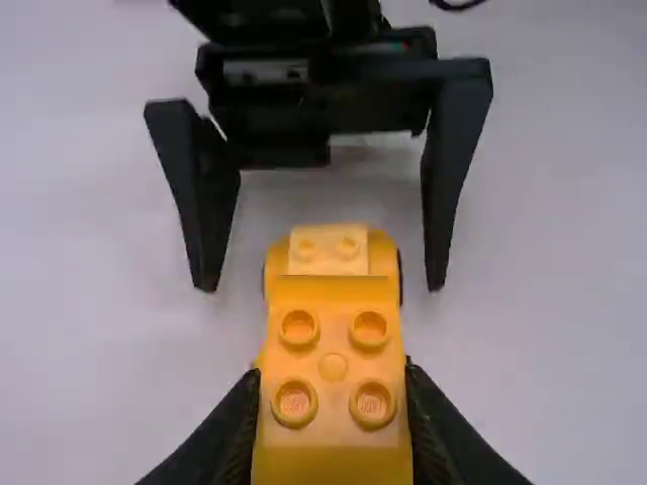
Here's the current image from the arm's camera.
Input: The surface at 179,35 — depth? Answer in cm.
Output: 33.3cm.
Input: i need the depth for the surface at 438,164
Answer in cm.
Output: 15.2cm.
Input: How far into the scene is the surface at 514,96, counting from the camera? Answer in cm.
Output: 25.5cm.
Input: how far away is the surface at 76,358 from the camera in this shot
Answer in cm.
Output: 18.4cm.
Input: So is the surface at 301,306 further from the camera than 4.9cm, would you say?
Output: Yes.
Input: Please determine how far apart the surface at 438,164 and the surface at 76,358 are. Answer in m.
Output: 0.185m.
